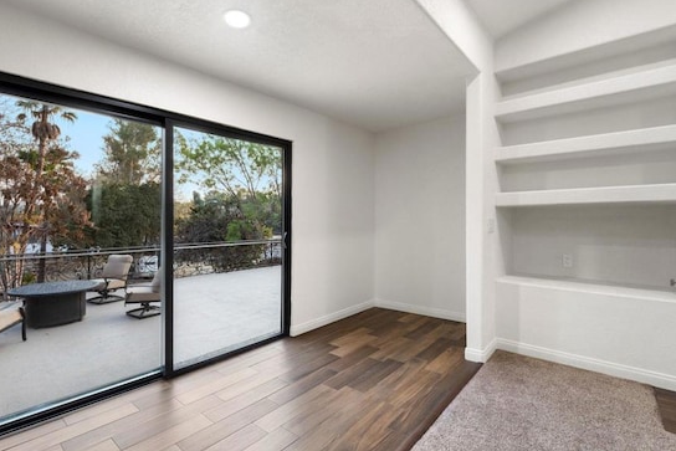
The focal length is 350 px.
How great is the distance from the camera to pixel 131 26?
2.05m

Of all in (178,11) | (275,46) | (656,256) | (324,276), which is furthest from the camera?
(324,276)

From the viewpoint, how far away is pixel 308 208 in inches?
149

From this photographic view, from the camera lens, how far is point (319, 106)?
367 centimetres

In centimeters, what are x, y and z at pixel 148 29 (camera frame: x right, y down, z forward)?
(-118, -121, 209)

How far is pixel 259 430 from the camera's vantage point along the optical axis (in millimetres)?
2009

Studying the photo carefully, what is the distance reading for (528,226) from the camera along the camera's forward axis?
11.8 ft

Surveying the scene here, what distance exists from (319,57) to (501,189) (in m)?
2.12

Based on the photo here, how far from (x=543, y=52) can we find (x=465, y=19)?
34.0 inches

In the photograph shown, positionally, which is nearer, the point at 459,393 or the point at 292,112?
the point at 459,393

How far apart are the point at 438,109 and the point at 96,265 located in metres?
3.55

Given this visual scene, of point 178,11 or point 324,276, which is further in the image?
point 324,276

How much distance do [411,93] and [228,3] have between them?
78.3 inches

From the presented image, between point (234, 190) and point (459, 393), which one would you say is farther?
point (234, 190)

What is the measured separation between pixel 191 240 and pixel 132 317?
73cm

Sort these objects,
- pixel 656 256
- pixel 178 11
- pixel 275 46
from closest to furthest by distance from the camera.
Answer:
1. pixel 178 11
2. pixel 275 46
3. pixel 656 256

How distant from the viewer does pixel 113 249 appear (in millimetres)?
2401

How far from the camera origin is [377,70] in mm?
2888

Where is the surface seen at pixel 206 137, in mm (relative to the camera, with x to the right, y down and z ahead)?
(-1120, -749, 2917)

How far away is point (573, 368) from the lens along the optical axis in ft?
9.72

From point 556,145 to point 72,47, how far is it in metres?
3.57

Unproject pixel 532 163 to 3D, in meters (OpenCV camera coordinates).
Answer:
(1.86, -0.60, 3.49)

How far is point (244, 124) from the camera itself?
3.05 metres
